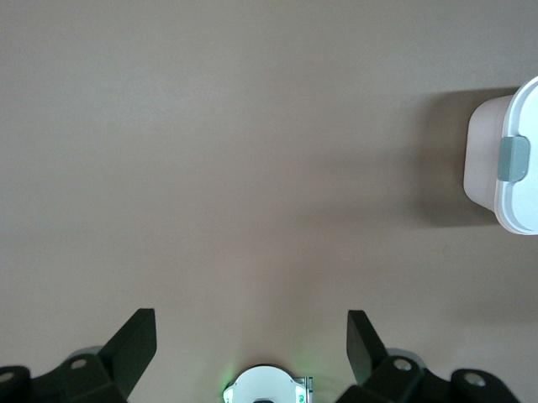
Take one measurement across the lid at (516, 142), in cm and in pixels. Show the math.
Real size ≈ 20.8 cm
Endpoints: (516, 92), (516, 232)
Size in pixels = 232 - 92 = 140 px
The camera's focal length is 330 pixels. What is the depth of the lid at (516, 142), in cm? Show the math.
Distance = focal length * real size / size in pixels = 330 * 20.8 / 140 = 49.0 cm
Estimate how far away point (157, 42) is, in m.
0.565
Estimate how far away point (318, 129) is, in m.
0.607
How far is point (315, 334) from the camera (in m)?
0.717
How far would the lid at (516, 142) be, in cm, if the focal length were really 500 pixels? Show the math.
Distance = focal length * real size / size in pixels = 500 * 20.8 / 140 = 74.3 cm
